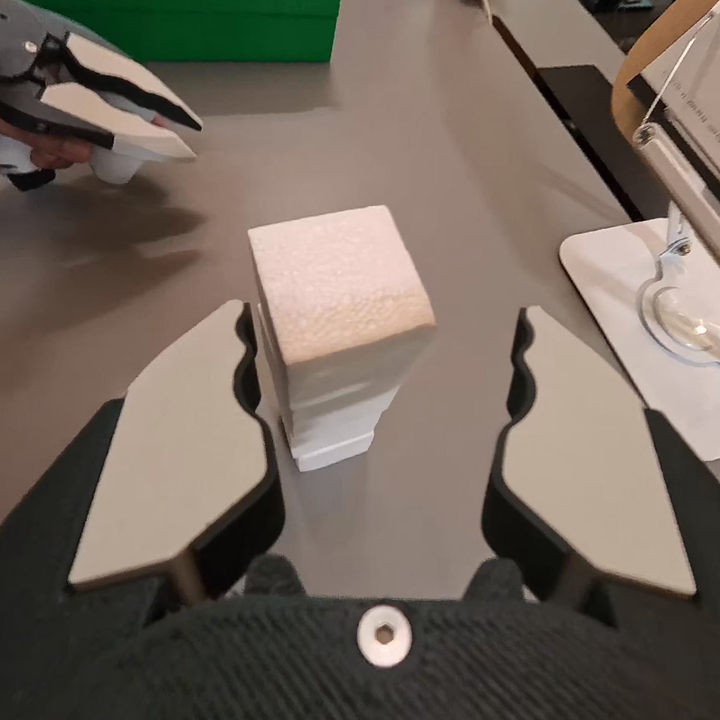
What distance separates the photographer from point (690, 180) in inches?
10.19

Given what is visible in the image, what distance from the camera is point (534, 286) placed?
15.47 inches

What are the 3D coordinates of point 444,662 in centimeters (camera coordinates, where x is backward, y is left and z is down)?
(-5.0, -1.0, 3.2)

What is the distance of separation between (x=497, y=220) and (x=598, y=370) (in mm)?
361

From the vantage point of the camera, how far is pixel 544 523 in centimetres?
6.8

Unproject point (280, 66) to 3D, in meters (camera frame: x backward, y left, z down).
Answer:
(-0.470, 0.085, -0.323)

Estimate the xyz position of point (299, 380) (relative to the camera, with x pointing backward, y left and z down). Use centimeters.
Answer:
(-13.9, 1.8, 0.5)

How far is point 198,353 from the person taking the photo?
0.343 feet

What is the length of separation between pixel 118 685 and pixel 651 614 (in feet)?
0.205

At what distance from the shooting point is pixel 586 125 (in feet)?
1.628

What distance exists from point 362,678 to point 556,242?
442mm

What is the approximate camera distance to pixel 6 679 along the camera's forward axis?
0.055m

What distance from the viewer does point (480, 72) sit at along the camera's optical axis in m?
0.512

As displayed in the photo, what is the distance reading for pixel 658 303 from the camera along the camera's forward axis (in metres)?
0.385

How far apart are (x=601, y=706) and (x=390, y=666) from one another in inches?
0.86

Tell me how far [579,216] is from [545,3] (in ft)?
1.347

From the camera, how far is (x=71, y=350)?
0.324 meters
